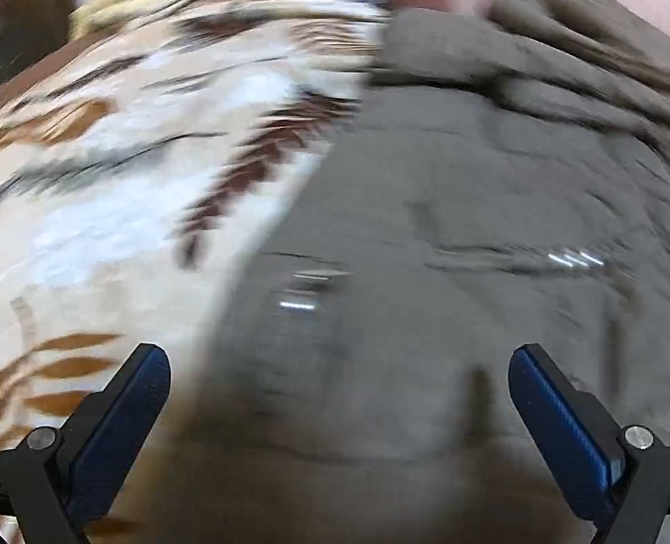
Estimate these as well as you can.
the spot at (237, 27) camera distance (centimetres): 52.1
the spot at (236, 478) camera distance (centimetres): 12.7
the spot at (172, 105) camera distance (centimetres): 33.8
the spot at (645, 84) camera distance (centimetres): 27.0
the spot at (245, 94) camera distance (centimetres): 29.7
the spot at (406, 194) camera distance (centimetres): 20.8
